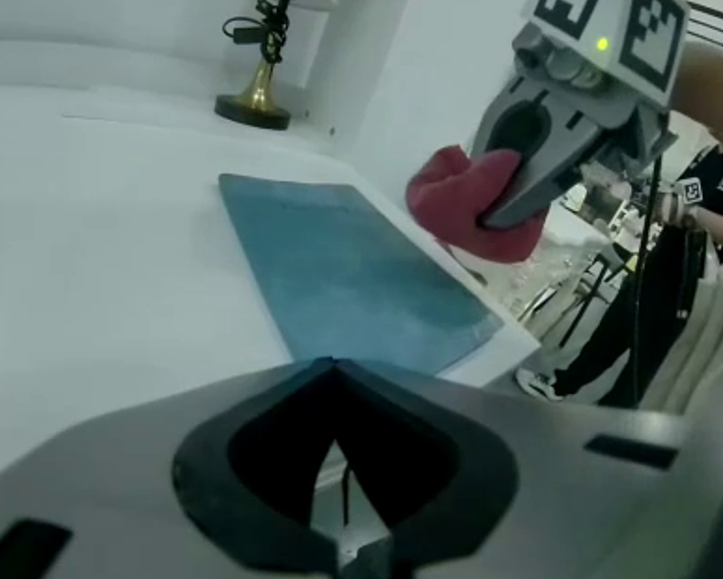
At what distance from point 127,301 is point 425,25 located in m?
0.465

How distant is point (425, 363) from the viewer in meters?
0.159

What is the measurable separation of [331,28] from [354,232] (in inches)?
18.99

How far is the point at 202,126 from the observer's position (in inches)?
11.92

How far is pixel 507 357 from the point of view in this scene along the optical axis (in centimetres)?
20.2

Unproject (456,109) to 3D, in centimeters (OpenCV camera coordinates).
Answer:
(14.1, -24.4, 33.4)

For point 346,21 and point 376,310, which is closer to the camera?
point 376,310

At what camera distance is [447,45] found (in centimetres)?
29.9

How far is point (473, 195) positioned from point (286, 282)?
0.129m

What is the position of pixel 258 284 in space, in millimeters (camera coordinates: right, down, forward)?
(-58, -1, 156)

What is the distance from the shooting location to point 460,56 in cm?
30.3

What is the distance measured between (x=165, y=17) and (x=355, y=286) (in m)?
0.581

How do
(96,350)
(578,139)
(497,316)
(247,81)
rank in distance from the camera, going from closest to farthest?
(96,350) → (578,139) → (497,316) → (247,81)

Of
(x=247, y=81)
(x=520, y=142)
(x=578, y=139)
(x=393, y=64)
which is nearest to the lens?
(x=578, y=139)

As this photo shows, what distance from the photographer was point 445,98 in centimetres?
33.5

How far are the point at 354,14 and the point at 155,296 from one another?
0.541 metres

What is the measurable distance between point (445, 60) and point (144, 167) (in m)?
0.408

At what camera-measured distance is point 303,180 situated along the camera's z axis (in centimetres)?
29.9

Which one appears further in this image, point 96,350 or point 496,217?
point 496,217

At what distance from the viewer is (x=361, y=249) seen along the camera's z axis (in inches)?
8.63

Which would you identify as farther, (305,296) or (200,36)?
(200,36)

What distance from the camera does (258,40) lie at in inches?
12.15

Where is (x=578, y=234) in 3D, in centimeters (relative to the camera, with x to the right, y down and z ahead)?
(72.3, -14.5, 82.0)
